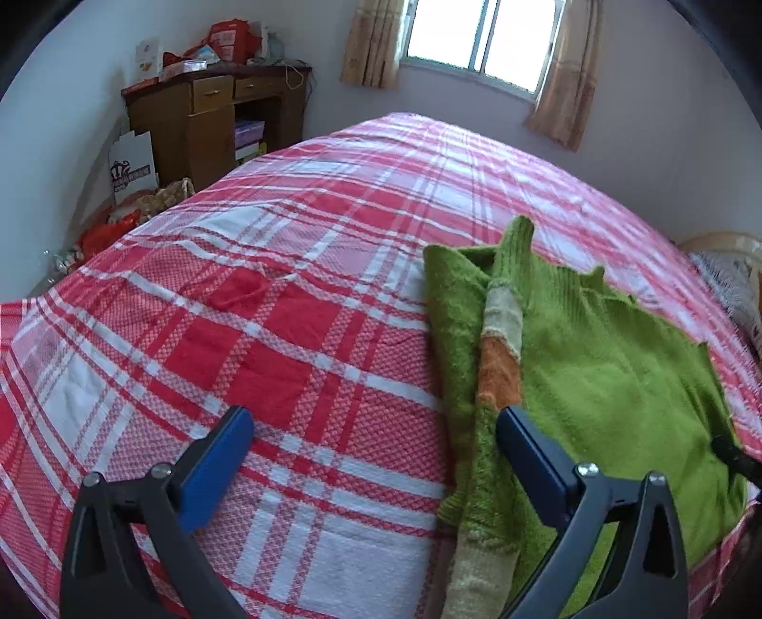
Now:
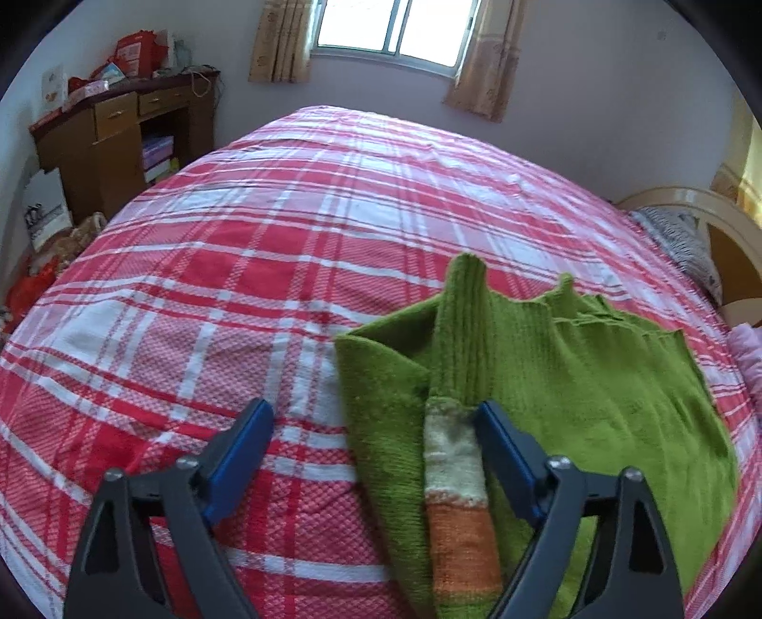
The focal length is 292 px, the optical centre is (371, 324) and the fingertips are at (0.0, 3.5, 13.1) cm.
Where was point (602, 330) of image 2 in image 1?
[624, 308]
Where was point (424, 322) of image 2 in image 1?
[488, 256]
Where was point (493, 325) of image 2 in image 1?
[532, 266]
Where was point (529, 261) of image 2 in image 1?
[572, 256]
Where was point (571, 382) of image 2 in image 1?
[589, 329]
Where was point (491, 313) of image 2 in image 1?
[532, 263]
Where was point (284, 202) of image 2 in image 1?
[386, 178]
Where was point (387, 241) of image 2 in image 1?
[462, 216]
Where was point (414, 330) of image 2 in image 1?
[480, 259]
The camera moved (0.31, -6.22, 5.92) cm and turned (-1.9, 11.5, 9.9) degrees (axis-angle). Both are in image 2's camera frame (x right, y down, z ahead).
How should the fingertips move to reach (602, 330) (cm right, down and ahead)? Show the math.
Same point in image 1: (624, 308)
Lens distortion: too large to triangulate
Estimated depth ≈ 18.0 cm
Right of the camera ≈ 18.5 cm
Down from the camera ≈ 0.5 cm
From the fingertips = (right, down, depth) − fingertips = (18.5, 0.5, 18.0) − (0.0, 3.5, 13.1) = (18.5, -3.0, 4.9) cm
Between the fingers? no
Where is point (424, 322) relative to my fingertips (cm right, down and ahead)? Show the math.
Same point in image 1: (488, 256)
Lens distortion: too large to triangulate
Estimated depth ≈ 13.9 cm
Right of the camera = (x − centre x) × depth ÷ focal length = (424 − 371) × 13.9 ÷ 292 = 2.5 cm
Down from the camera = (y − centre y) × depth ÷ focal length = (322 − 324) × 13.9 ÷ 292 = -0.1 cm
From the fingertips = (right, down, depth) − fingertips = (2.5, -0.1, 13.9) − (0.0, 3.5, 13.1) = (2.5, -3.6, 0.8) cm
Between the fingers? no
